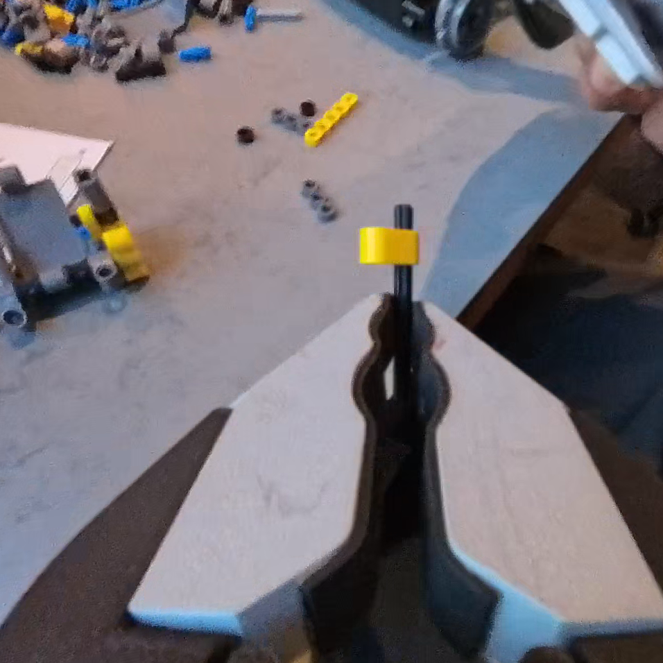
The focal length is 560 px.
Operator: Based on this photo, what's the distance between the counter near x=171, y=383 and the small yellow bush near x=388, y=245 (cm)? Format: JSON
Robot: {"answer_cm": 10.5}
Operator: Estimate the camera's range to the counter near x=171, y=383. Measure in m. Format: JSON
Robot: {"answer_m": 0.201}
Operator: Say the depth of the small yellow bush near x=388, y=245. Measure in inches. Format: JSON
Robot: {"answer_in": 5.1}
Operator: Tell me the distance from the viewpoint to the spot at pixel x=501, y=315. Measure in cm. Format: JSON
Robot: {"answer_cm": 33.4}
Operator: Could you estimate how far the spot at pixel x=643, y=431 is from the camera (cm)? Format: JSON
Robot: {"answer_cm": 26.8}
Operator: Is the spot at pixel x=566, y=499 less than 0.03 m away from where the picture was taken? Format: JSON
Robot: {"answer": false}
